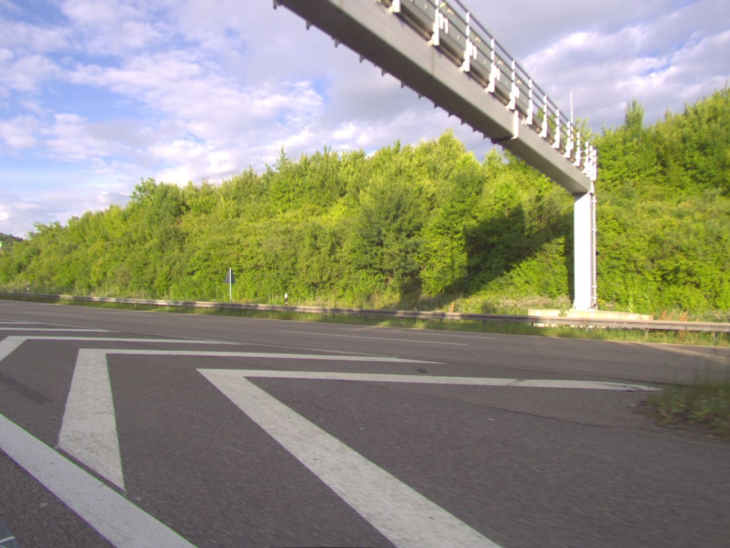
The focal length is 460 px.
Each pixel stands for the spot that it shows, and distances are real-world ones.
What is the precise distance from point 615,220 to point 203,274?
28099 mm

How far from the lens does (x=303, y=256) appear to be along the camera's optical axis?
1225 inches

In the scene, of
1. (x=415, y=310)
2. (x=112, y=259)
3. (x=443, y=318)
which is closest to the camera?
(x=443, y=318)

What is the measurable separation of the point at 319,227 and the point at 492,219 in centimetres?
1219

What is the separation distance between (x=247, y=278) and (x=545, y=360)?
27.1m

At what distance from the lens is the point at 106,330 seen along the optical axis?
1429cm

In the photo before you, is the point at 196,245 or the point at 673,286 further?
the point at 196,245

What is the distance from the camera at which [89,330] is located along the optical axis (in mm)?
14211

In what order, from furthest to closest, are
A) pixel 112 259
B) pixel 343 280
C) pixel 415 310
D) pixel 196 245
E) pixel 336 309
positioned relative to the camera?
pixel 112 259 > pixel 196 245 > pixel 343 280 > pixel 336 309 > pixel 415 310

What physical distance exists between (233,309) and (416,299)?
11256 mm

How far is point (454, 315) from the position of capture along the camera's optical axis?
2089cm

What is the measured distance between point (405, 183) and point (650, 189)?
52.1 feet

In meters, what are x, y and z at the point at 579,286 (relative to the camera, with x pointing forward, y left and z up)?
(21.36, -9.63, -0.53)

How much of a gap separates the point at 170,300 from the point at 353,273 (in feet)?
52.4

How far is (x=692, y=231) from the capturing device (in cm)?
2187

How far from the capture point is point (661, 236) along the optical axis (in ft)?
74.7

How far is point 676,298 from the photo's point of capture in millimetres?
21723

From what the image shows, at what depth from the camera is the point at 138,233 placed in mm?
51235

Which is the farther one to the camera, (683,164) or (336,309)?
(683,164)

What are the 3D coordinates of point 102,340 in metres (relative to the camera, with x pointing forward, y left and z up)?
(11.41, 6.86, -1.69)

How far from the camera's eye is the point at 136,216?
58.4 metres

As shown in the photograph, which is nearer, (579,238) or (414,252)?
(579,238)

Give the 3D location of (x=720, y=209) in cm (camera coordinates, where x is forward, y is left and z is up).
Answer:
(2408, -1758, 310)
